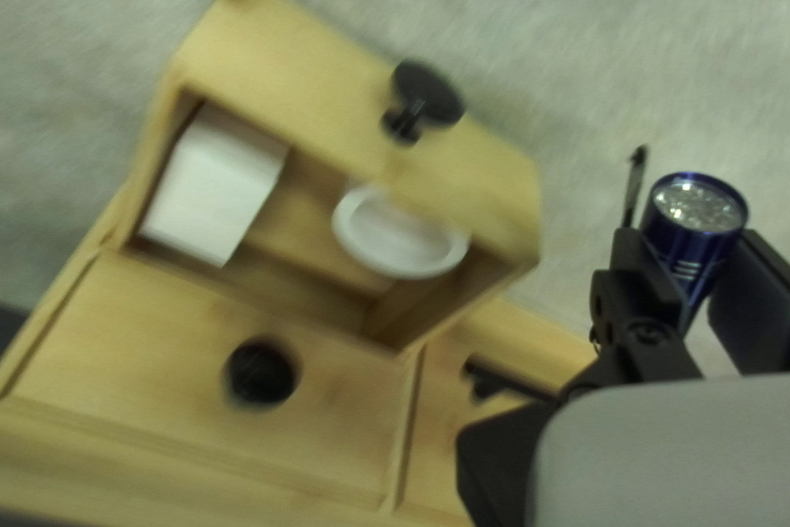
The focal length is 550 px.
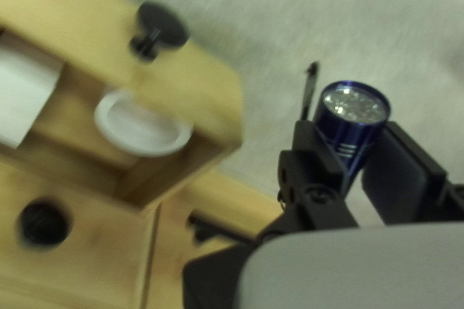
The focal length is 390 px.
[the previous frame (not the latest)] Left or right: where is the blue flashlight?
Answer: Right.
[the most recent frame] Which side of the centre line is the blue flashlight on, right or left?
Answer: Right.
